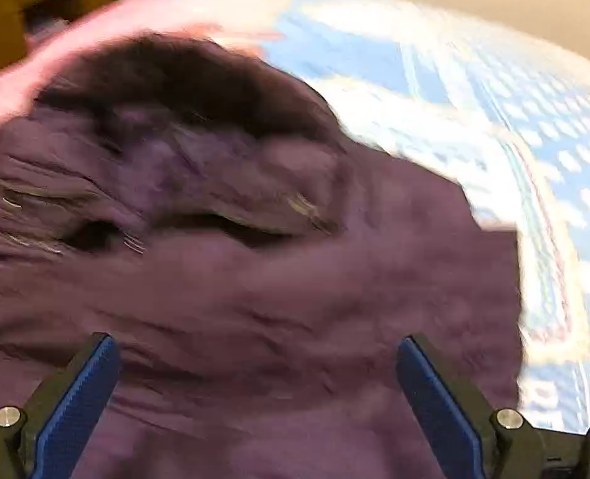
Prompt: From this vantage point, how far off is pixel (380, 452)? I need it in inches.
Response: approximately 4.7 in

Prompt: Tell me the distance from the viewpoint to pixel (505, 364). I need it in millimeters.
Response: approximately 146 mm

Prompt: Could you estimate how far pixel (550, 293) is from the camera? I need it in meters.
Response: approximately 0.223 m

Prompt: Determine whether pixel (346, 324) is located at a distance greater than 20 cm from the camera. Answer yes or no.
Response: no

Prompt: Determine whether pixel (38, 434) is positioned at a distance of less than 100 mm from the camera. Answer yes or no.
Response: yes

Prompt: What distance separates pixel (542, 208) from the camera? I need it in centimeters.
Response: approximately 28.6 cm

